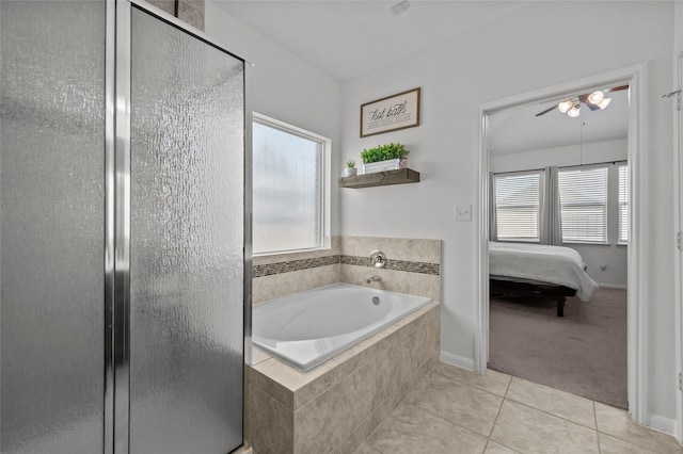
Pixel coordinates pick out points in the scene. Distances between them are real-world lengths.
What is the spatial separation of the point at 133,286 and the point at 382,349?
4.05ft

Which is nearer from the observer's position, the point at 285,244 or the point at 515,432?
the point at 515,432

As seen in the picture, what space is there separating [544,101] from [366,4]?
1.39 m

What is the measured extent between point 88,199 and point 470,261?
86.8 inches

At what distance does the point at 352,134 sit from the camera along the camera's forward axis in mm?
2879

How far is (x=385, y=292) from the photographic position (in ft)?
8.16

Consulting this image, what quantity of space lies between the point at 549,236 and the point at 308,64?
5.23 meters

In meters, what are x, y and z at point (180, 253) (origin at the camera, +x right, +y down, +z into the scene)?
(-0.52, 0.09, 0.93)

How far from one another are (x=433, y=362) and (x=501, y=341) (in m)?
0.88

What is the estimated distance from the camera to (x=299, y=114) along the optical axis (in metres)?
2.54

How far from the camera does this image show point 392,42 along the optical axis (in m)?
2.35

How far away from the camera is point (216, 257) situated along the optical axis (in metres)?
1.03

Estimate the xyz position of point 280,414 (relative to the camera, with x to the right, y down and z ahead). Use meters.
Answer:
(-0.25, 0.76, 1.15)

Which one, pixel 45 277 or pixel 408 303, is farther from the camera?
pixel 408 303

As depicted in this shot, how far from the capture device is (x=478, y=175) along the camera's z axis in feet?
6.97

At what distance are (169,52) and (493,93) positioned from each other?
208 cm

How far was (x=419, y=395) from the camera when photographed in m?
1.86

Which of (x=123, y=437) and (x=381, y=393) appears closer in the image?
(x=123, y=437)

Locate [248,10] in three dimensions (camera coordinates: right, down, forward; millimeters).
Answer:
(-649, -1510, 1986)

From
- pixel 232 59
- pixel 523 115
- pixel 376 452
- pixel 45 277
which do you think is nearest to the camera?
pixel 45 277

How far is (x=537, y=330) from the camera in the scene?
9.53ft

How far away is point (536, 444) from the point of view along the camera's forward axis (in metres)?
1.45

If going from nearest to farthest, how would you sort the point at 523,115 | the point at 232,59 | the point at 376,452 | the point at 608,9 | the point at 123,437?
the point at 123,437 → the point at 232,59 → the point at 376,452 → the point at 608,9 → the point at 523,115
